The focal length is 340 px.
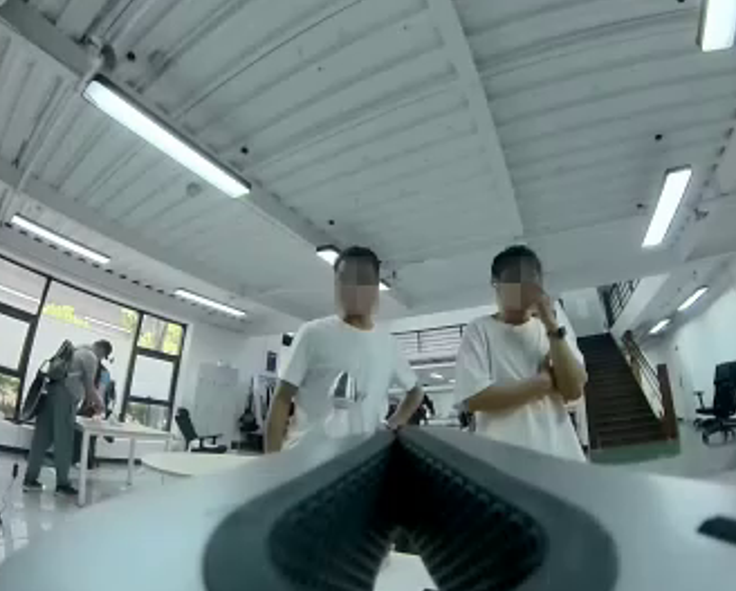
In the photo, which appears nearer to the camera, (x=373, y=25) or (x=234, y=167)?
(x=373, y=25)

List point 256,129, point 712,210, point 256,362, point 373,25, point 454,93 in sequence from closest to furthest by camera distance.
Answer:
point 373,25 < point 454,93 < point 256,129 < point 712,210 < point 256,362

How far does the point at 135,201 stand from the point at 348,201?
7.137ft

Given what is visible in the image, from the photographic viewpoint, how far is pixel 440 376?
4859mm

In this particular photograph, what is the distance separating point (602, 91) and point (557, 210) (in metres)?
1.47

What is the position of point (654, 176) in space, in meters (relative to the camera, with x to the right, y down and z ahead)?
(2.644, -1.063, 2.395)

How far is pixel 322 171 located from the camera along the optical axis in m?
2.65

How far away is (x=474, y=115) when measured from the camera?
1.83 m

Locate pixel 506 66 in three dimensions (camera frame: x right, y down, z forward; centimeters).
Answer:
(80.8, -136.0, 164.8)

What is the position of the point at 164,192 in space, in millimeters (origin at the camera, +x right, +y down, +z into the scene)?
(-1941, -940, 2897)

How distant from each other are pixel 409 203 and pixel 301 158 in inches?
42.19

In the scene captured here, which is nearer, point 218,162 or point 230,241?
point 218,162

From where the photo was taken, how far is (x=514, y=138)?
7.186 feet

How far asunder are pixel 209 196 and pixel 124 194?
0.93 m

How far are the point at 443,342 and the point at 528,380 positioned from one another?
4.04m

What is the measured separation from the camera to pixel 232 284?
4772 millimetres

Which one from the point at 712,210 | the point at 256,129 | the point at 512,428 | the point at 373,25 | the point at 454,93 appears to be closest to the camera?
the point at 512,428

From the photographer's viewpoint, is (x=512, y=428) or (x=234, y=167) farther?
(x=234, y=167)

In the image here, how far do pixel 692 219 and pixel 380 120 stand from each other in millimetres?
3798

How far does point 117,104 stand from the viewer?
1457 mm

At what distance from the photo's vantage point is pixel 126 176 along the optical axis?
2.65 metres

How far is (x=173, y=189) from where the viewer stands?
285.6 centimetres

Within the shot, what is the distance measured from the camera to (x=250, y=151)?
243.2 centimetres
